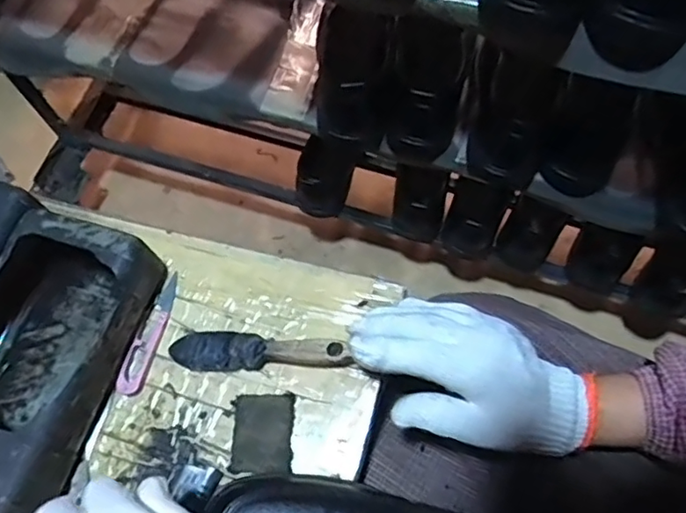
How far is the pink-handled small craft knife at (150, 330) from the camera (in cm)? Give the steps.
Opposite edges: (175, 271), (127, 396)
Actual span parallel to the image plane: about 10.6 cm
Span in pixels = sqrt((175 - 127)^2 + (396 - 271)^2) = 134 px
Focal length: about 590 px
Depth = focal length * actual span / span in pixels = 590 * 10.6 / 134 = 46.7 cm
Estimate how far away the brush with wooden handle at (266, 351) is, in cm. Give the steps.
Opposite edges: (167, 351), (350, 351)
Actual span parallel to the image plane: about 13.7 cm
Span in pixels = 350 - 167 = 183 px
Depth = focal length * actual span / span in pixels = 590 * 13.7 / 183 = 44.2 cm
